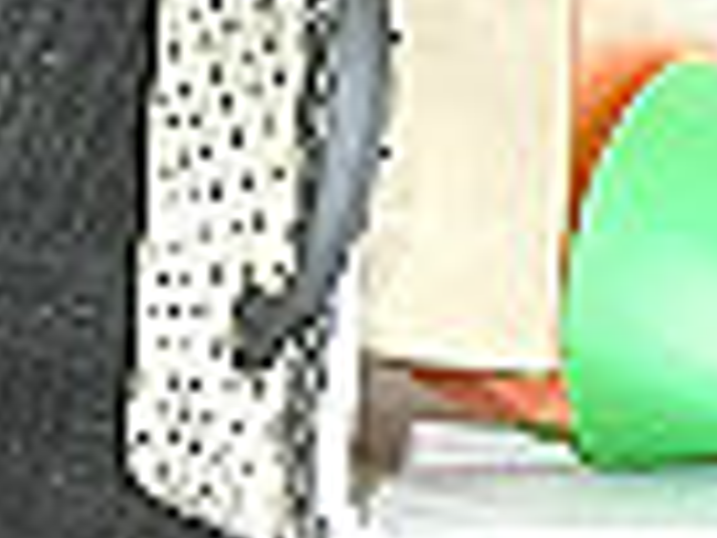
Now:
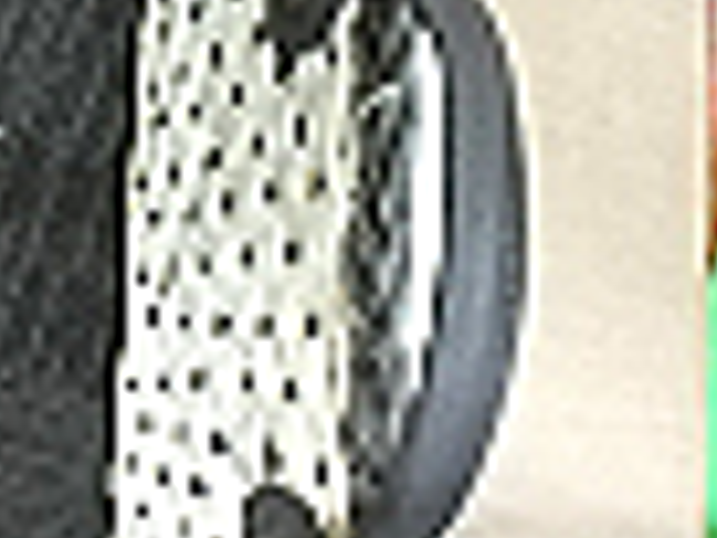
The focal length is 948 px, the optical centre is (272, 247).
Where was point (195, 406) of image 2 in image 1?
[199, 255]
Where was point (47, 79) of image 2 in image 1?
[89, 21]
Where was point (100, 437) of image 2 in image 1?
[123, 297]
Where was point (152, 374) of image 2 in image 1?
[166, 242]
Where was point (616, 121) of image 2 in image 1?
[497, 40]
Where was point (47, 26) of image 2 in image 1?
out of view
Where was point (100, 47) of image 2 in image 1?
out of view
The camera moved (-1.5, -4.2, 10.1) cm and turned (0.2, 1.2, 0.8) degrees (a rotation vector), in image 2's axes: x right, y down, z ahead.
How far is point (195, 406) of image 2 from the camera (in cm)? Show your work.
In image 1: (199, 255)
Lens distortion: small
With the camera's turn undone = (199, 255) rotated by (-0.2, -1.2, -0.8) degrees = (179, 259)
Shift in y = 259 − 406 = -147 px
Pixels from centre = 259 − 247 = 12 px
Depth = (focal length × move down − pixels from centre × move ahead) ÷ shift = (948 × (-4.2) − 12 × 10.1) ÷ (-147) = (-3981.6 − 121.2) ÷ (-147) = -4102.8 ÷ (-147) = 27.9 cm
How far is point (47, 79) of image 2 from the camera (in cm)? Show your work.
In image 1: (89, 21)
Lens distortion: small
With the camera's turn undone = (89, 21) rotated by (-0.2, -1.2, -0.8) degrees = (65, 26)
Shift in y = 26 − 79 = -53 px
Pixels from centre = 26 − 247 = -221 px
Depth = (focal length × move down − pixels from centre × move ahead) ÷ shift = (948 × (-4.2) − (-221) × 10.1) ÷ (-53) = (-3981.6 − (-2232.1)) ÷ (-53) = -1749.5 ÷ (-53) = 33.0 cm
